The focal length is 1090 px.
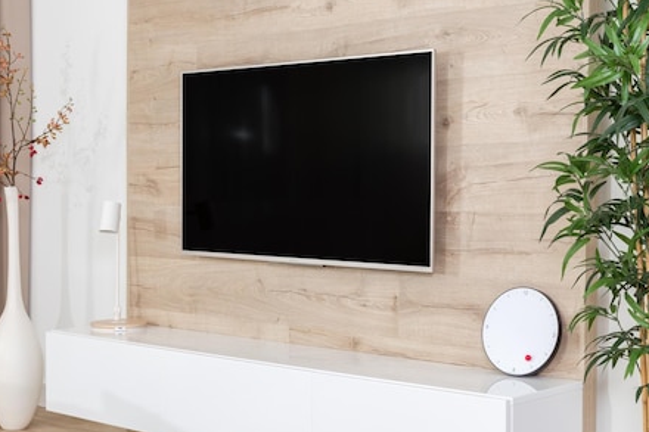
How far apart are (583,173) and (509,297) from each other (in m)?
0.64

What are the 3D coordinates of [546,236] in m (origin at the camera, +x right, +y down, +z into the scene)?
(0.66, 0.06, 3.23)

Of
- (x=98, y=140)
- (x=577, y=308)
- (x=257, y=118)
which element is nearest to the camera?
(x=577, y=308)

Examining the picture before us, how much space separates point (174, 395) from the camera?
148 inches

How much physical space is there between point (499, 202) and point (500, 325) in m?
0.37

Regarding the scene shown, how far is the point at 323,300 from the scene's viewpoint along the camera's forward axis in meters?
3.80

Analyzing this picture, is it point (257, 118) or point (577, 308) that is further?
point (257, 118)

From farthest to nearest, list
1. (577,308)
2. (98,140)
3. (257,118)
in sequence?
(98,140), (257,118), (577,308)

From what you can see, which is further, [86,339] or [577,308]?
[86,339]

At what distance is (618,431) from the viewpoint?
127 inches

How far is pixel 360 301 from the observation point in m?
3.69

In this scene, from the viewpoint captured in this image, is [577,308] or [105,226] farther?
[105,226]

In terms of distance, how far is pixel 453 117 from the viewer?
3.43 meters

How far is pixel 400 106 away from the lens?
11.5 ft

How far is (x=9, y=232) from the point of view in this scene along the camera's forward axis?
4606 millimetres

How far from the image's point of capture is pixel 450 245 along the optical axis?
345 cm

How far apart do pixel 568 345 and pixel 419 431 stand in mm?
506

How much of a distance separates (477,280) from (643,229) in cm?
83

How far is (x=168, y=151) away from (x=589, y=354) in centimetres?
203

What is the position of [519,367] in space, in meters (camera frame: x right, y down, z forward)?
(0.57, 0.45, 3.20)

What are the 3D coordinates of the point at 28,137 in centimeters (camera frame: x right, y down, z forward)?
(-137, -36, 508)

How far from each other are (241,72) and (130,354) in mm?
1091

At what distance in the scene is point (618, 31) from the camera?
8.37 ft
